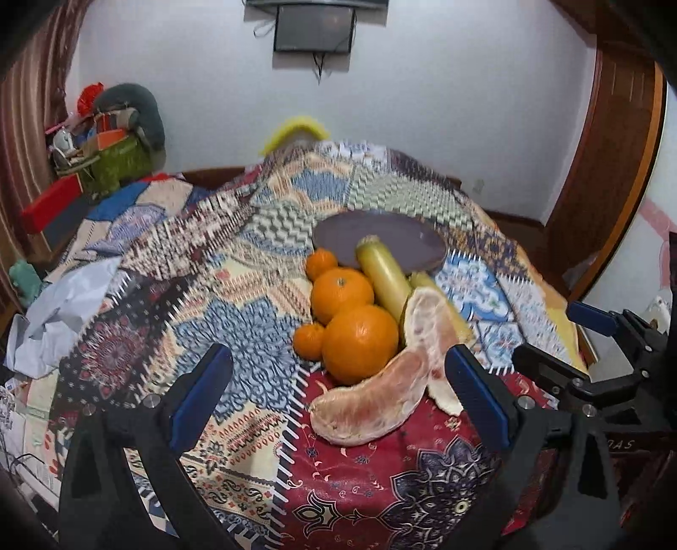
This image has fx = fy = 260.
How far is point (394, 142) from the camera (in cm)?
140.7
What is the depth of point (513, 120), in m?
1.255
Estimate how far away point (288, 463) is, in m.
0.138
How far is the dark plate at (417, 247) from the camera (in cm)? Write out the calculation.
Actual size: about 19.1 cm
Edge pixels: (313, 233), (446, 248)
Apparent size = sqrt((446 - 313)^2 + (248 - 233)^2) = 134 px
Depth = focal length * actual size / apparent size = 260 * 19.1 / 134 = 37.1 cm
